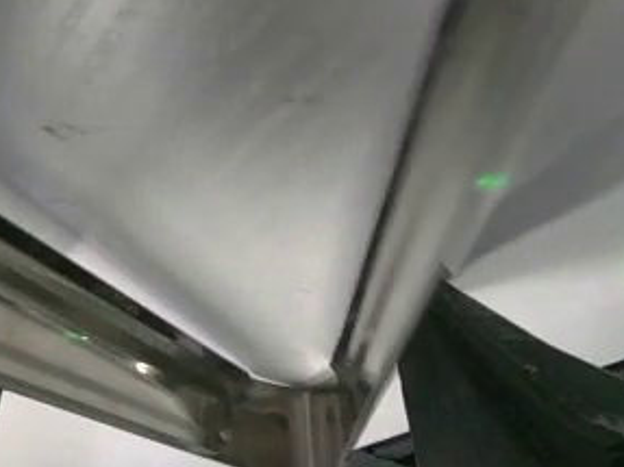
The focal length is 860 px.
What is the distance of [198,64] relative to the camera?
90 millimetres

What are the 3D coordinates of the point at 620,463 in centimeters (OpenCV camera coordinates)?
(2.5, 1.9, 7.4)

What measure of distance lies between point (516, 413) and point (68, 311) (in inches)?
2.67

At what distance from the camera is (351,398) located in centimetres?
18.7

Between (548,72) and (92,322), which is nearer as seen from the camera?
(548,72)

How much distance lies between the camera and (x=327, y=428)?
18.5cm

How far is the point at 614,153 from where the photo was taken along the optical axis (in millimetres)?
110

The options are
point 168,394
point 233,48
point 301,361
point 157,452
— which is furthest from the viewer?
point 157,452

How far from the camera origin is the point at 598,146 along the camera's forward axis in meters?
0.108

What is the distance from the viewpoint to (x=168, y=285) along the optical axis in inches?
5.53

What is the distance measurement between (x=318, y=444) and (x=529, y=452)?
96mm

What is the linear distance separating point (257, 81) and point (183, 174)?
0.022 metres

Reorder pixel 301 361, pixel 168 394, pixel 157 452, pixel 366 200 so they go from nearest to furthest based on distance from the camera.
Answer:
pixel 366 200 < pixel 168 394 < pixel 301 361 < pixel 157 452

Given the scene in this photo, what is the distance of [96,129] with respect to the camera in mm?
99

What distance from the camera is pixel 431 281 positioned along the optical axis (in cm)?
13.8

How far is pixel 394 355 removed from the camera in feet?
0.540

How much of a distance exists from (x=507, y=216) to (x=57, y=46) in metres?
0.068

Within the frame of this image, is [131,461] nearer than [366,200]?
No

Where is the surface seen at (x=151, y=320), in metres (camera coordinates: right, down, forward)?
(-0.029, 0.015, 0.151)

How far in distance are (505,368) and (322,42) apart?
0.043m

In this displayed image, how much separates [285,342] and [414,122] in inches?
3.11

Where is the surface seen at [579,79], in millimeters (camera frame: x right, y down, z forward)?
(28, -17, 94)
